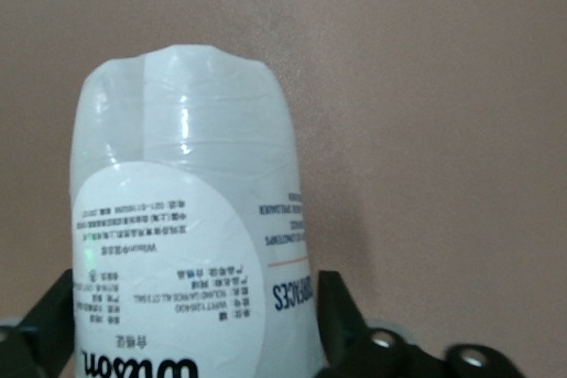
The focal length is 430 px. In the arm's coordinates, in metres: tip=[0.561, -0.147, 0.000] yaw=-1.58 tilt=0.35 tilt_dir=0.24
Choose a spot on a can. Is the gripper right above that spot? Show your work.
Can: pixel (191, 231)
Going straight down, the gripper lands at: (202, 298)
Error right in the picture: about 0.009 m, after correcting for the viewing angle (in raw pixels, the point is left of the landing spot)
Error up in the picture: about 0.023 m
Picture right, in the arm's axes = (cos(yaw), sin(yaw)) = (cos(-1.58), sin(-1.58)) = (-0.009, -1.000)
Picture up, in the arm's axes = (-sin(yaw), cos(yaw)) = (1.000, -0.009)
Move = error right * picture right + error up * picture up = 0.009 * (-0.009, -1.000) + 0.023 * (1.000, -0.009) = (0.023, -0.009) m
Target = tip + move = (0.561, -0.147) + (0.023, -0.009) = (0.584, -0.156) m
Length of the move = sqrt(0.023^2 + (-0.009)^2) = 0.025 m
Lined up (within 0.02 m)? 0.025 >= 0.02, so no
